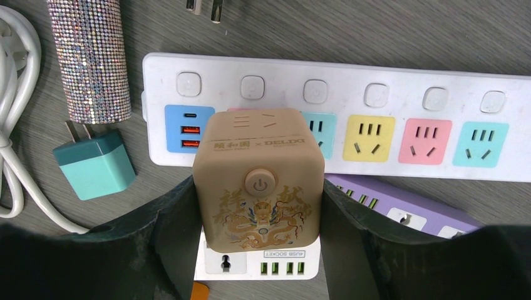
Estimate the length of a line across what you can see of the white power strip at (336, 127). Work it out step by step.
True size ~ 7.6 cm
Edges: (334, 172), (339, 64)
Apparent size = sqrt((339 - 334)**2 + (172 - 64)**2) = 108 px
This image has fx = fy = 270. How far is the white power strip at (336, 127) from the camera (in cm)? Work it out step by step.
Distance from the camera = focal length * true size / apparent size = 270 * 7.6 / 108 = 19.0 cm
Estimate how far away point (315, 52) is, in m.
0.201
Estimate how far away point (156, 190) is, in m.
0.233
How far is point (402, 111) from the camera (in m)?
0.186
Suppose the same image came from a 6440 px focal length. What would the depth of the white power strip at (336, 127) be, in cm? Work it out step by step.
Distance from the camera = focal length * true size / apparent size = 6440 * 7.6 / 108 = 453.2 cm
